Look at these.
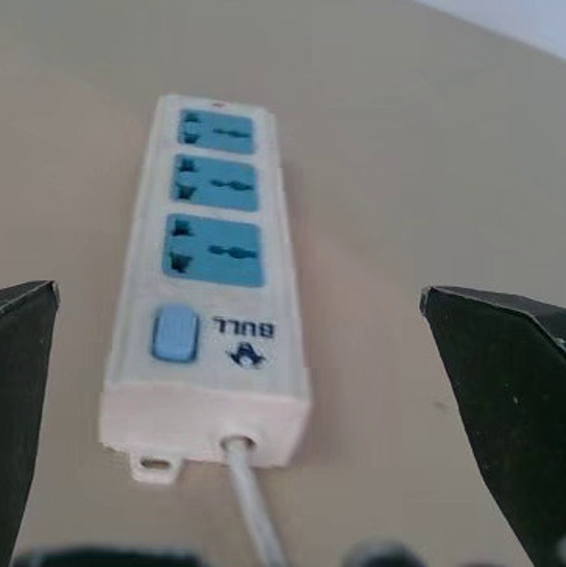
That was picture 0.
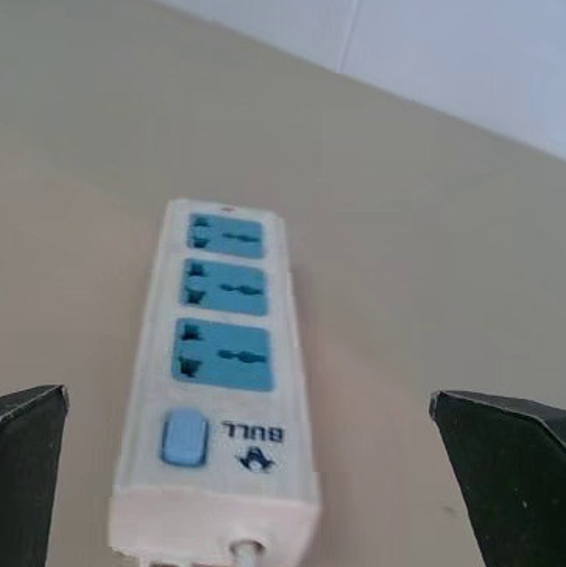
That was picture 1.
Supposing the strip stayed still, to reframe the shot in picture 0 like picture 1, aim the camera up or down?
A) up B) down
A) up
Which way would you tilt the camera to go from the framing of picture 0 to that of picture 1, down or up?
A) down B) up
B) up
